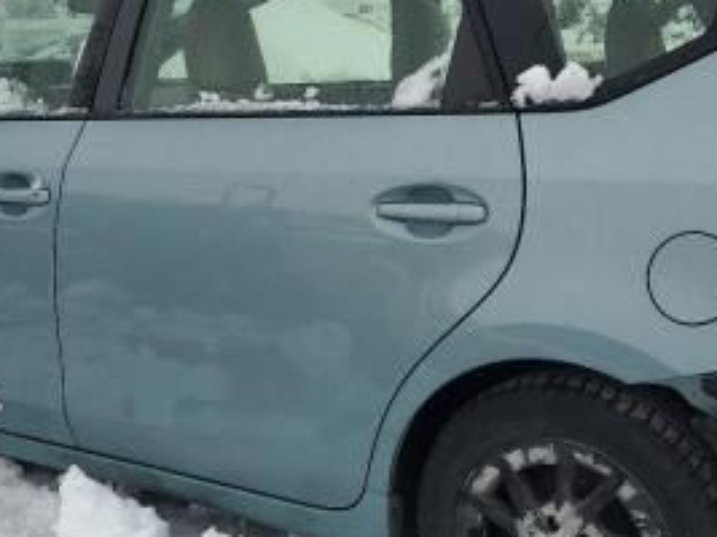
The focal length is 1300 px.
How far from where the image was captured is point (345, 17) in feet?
9.81

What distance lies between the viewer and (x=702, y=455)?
2477 millimetres

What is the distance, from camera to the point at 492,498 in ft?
8.84

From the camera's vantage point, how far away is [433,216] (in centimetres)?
267

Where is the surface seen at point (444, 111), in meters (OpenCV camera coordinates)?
(0.18, -0.33, 2.73)

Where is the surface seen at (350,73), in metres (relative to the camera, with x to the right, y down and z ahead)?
(-0.02, -0.44, 2.92)

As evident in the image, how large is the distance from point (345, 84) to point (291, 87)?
14cm

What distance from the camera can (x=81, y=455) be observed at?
10.9 feet

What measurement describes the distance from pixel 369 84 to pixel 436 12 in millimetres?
221

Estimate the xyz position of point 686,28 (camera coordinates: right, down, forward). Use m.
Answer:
(0.64, -0.47, 2.54)

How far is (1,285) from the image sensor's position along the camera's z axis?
333 cm

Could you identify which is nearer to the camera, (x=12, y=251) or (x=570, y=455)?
(x=570, y=455)

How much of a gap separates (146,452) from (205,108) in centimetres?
86

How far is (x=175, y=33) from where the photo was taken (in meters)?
3.20

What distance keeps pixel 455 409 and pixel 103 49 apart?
129 cm

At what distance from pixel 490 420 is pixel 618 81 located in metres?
0.74

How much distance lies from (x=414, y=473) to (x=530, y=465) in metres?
0.34

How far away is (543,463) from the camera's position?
263 centimetres

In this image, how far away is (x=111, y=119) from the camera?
126 inches
